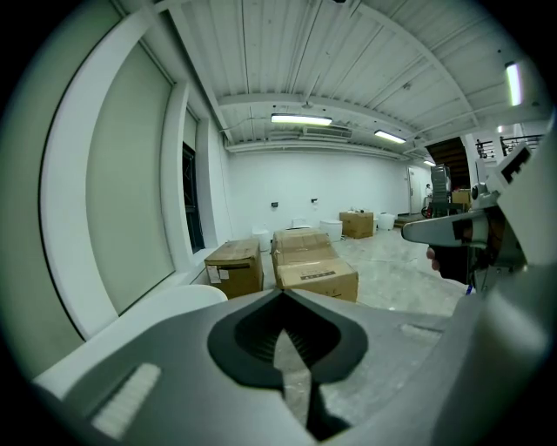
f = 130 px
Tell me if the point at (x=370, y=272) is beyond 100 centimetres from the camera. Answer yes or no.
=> yes
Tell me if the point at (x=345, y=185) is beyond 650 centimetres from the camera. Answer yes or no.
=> no
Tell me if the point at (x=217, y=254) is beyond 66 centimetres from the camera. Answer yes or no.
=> yes
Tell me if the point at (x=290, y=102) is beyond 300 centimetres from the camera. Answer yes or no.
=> no
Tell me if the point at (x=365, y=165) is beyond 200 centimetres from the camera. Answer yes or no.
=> yes
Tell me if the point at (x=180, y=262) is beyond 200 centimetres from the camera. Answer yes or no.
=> no
